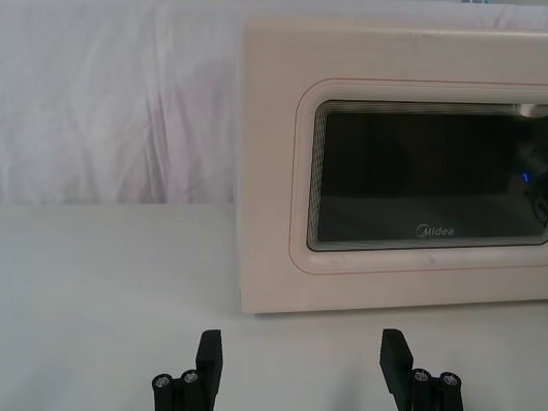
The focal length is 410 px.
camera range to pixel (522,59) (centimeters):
29.6
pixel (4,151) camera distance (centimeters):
64.6
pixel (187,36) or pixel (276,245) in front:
pixel (276,245)
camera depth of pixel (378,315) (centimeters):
38.3
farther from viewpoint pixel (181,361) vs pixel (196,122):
pixel (196,122)
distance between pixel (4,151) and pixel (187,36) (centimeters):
34.3
